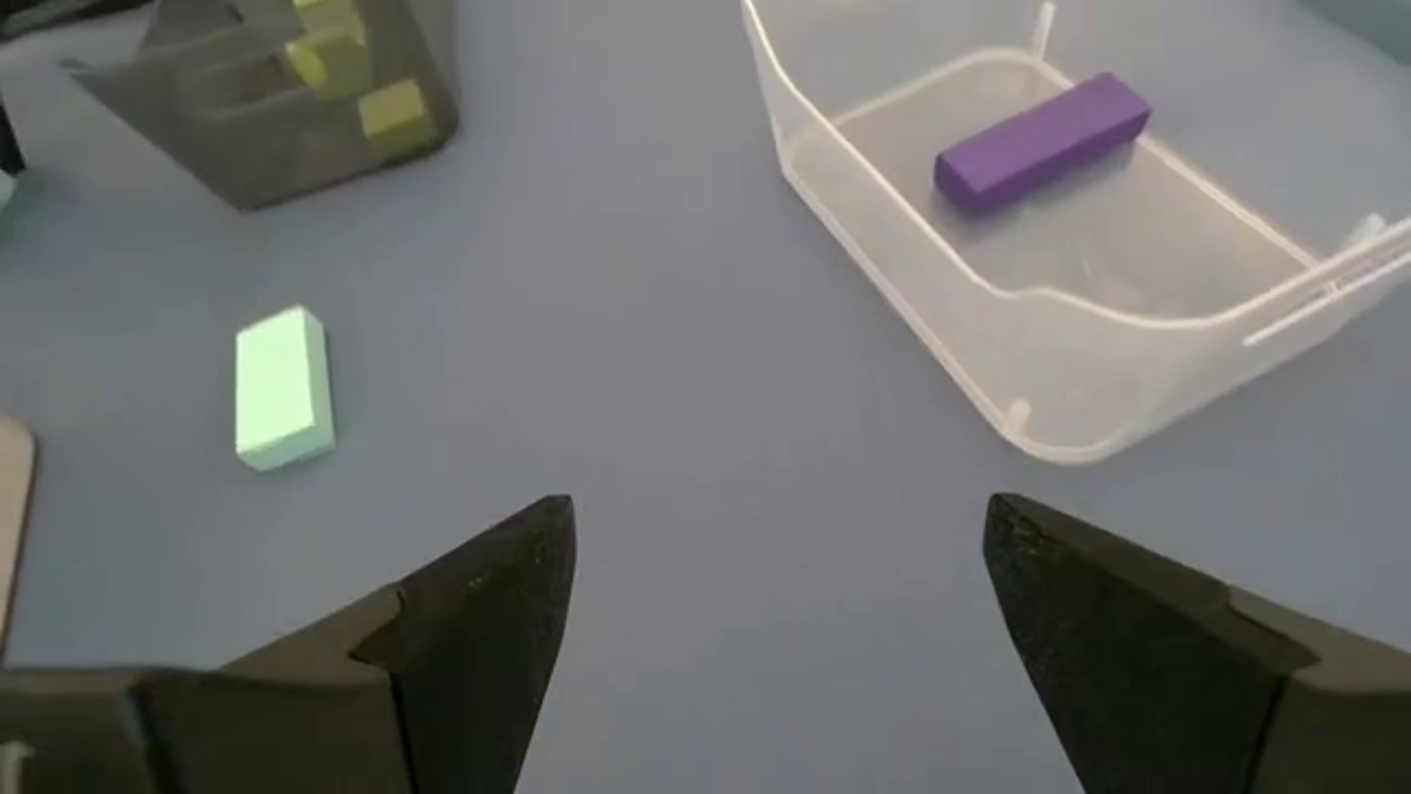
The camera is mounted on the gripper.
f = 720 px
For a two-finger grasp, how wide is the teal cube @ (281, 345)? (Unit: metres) 0.032 metres
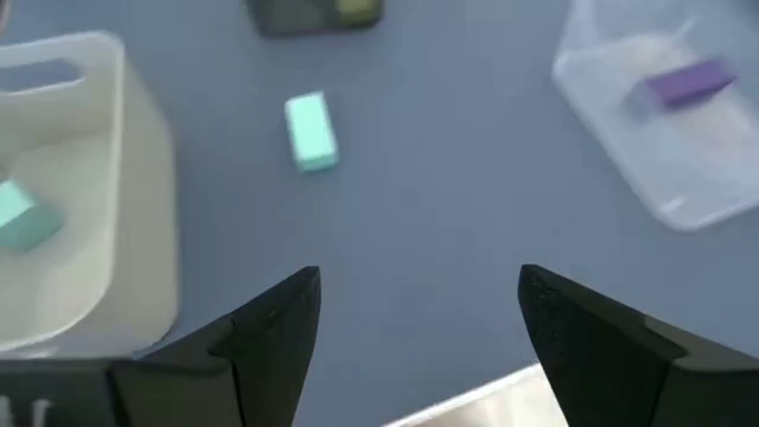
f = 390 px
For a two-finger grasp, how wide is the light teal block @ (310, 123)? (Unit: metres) 0.031 metres
